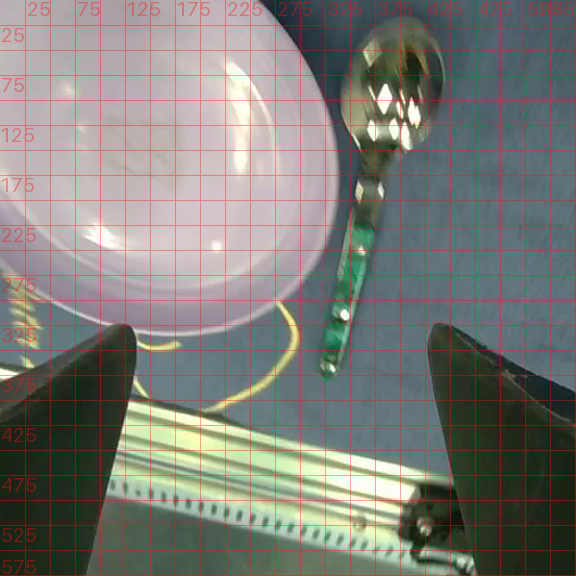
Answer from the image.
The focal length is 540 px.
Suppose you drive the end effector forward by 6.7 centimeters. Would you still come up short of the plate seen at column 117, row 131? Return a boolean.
True
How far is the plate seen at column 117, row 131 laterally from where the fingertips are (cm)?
I'd say 8.2 centimeters to the left.
